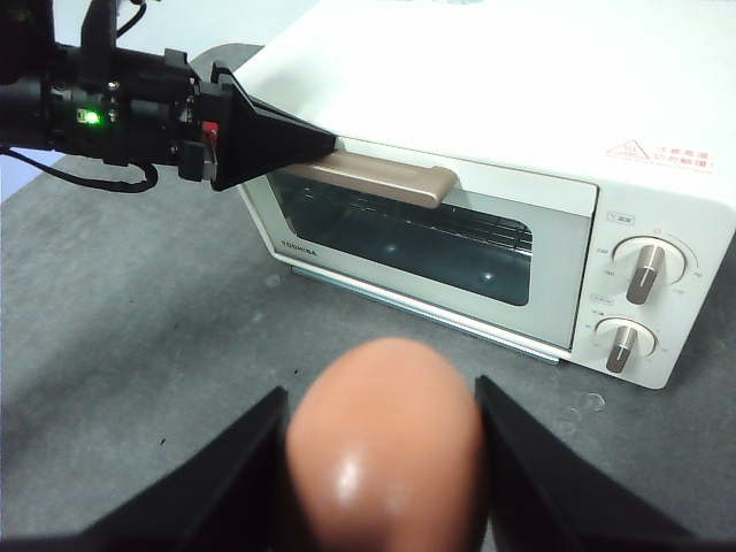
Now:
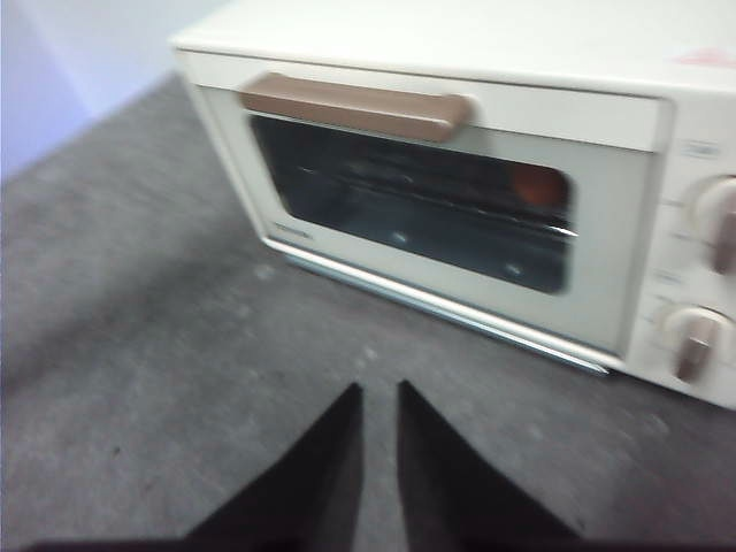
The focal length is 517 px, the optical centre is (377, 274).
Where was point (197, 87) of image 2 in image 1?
hidden
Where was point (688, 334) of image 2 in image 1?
[615, 337]
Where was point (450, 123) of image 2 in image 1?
[438, 197]
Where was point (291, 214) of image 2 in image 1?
[297, 235]
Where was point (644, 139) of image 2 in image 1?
[581, 208]
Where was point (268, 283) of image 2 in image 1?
[277, 291]
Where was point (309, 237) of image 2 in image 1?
[313, 253]
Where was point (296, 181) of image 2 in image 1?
[300, 205]
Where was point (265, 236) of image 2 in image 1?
[273, 251]
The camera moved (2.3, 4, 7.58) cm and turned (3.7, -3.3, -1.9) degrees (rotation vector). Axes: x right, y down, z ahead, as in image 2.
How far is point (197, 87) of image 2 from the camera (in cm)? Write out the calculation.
Match in image 1: hidden, so can't triangulate
Depth ≈ 35.4 cm
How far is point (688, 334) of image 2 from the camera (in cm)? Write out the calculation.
Match in image 1: (615, 337)
Lens distortion: small
Without the rotation = (615, 337) rotated by (-3.7, 3.3, 1.9) degrees = (652, 382)
Disparity in y = 382 − 334 = 48 px
Pixels from centre = 382 − 274 = 108 px
Depth = (focal length × move down − pixels from centre × move ahead) / disparity = (517 × 4 − 108 × 7.58) / 48 = (2068 − 818.64) / 48 = 1249.36 / 48 = 26.0 cm
